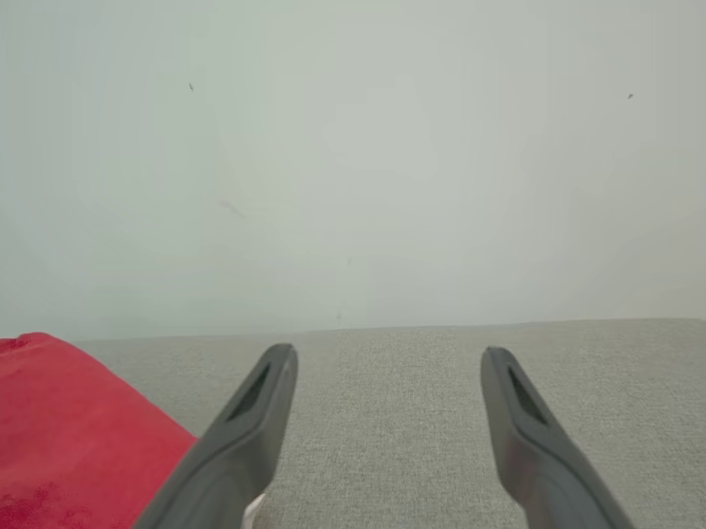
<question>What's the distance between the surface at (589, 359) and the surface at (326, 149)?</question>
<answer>~42.4 centimetres</answer>
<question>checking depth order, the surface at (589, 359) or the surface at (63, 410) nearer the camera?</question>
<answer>the surface at (63, 410)</answer>
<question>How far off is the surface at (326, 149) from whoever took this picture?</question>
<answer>~63.3 centimetres</answer>
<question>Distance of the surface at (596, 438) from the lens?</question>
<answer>~26.5 centimetres</answer>
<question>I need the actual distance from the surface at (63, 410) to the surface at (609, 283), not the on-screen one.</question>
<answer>~66.4 centimetres</answer>
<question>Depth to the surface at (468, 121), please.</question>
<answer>~59.7 centimetres</answer>
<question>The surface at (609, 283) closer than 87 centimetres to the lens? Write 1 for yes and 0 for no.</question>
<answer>1</answer>
